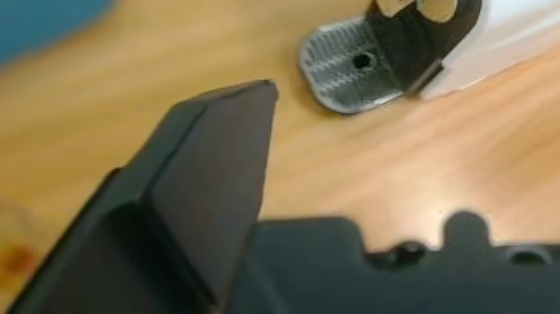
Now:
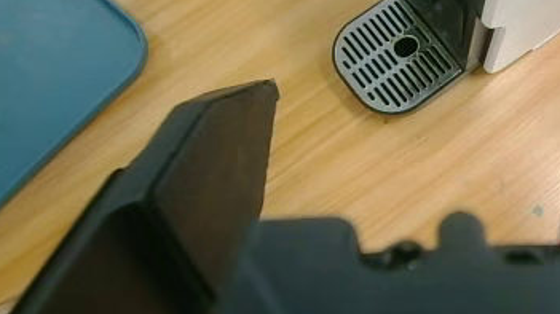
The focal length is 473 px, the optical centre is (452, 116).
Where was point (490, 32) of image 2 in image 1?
[440, 70]
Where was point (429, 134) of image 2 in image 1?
[363, 137]
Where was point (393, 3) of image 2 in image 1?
[359, 24]
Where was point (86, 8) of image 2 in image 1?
out of view
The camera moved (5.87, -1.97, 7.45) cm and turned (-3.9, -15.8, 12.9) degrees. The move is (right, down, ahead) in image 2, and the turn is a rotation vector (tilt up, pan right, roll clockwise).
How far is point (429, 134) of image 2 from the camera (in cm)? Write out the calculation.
Same point in image 1: (363, 137)
Lens distortion: small
Without the rotation = (363, 137) rotated by (3.9, 15.8, -12.9) degrees = (497, 109)
Disparity in x = 497 - 429 = 68 px
Pixels from centre = 497 - 452 = 45 px
Depth = (focal length · move right - pixels from centre · move ahead) / disparity = (473 · 5.87 - 45 · 7.45) / 68 = (2776.51 - 335.25) / 68 = 2441.26 / 68 = 35.9 cm
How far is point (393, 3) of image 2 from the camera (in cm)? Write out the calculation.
Same point in image 1: (359, 24)
Lens distortion: small
Without the rotation = (359, 24) rotated by (3.9, 15.8, -12.9) degrees = (468, 1)
Disparity in x = 468 - 393 = 75 px
Pixels from centre = 468 - 452 = 16 px
Depth = (focal length · move right - pixels from centre · move ahead) / disparity = (473 · 5.87 - 16 · 7.45) / 75 = (2776.51 - 119.2) / 75 = 2657.31 / 75 = 35.4 cm
